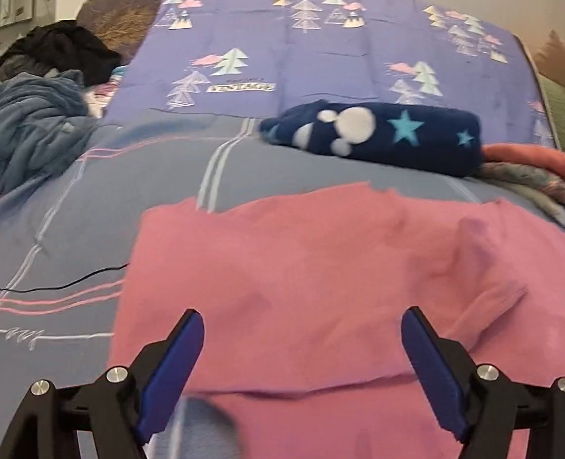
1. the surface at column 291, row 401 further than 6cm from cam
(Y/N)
Y.
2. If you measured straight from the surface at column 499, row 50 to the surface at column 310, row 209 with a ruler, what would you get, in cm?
I'd say 122.0cm.
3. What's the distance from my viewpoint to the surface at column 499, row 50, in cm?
Roughly 82.4cm from the viewpoint.
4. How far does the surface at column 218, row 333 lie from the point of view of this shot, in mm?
It's 162mm away.
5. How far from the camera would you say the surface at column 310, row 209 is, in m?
Close to 0.263m.
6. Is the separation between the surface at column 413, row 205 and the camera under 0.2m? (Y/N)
N.
